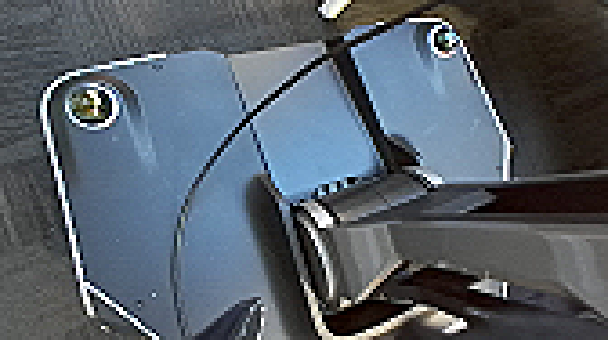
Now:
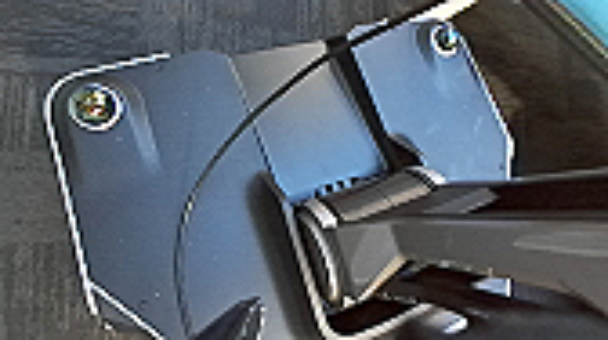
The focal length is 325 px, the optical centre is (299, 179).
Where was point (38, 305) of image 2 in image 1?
out of view
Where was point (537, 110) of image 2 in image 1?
[492, 22]
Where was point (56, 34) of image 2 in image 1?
out of view
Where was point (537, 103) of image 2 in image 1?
[491, 14]
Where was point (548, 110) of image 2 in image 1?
[502, 18]
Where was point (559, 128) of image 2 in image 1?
[515, 34]
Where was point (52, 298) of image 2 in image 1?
out of view
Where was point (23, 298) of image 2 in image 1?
out of view
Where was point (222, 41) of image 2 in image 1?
hidden
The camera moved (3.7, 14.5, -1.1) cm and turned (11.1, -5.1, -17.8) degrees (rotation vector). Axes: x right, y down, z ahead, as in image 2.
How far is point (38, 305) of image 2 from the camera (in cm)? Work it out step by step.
Same point in image 1: out of view, so can't triangulate
Depth by eye ≈ 57.6 cm
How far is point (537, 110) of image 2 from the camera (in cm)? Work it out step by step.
Same point in image 1: (492, 22)
Lens distortion: small
Corrected for the turn = (492, 22) rotated by (-11.1, 5.1, 17.8) degrees = (551, 155)
Shift in y = 155 - 110 = 45 px
Pixels from centre = 155 - 179 = -24 px
Depth = (focal length * move down - pixels from centre * move ahead) / shift = (325 * 14.5 - (-24) * (-1.1)) / 45 = (4712.5 - 26.4) / 45 = 4686.1 / 45 = 104.1 cm
